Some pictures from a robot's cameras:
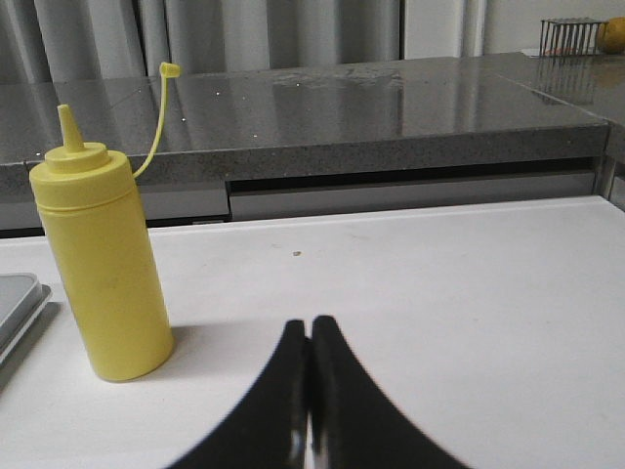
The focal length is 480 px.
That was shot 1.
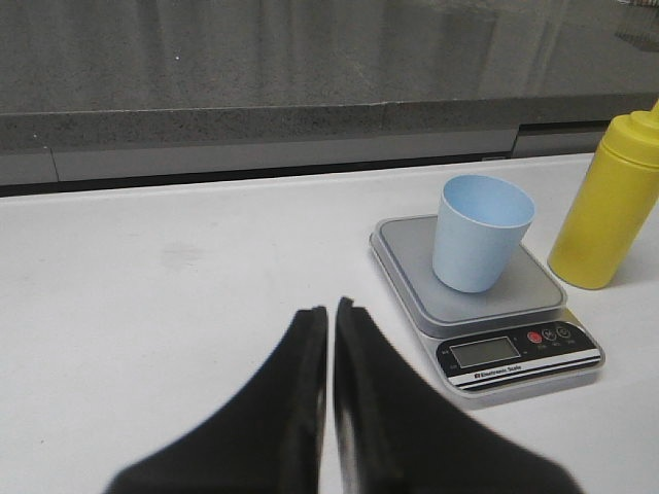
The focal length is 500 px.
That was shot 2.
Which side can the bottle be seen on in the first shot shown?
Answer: left
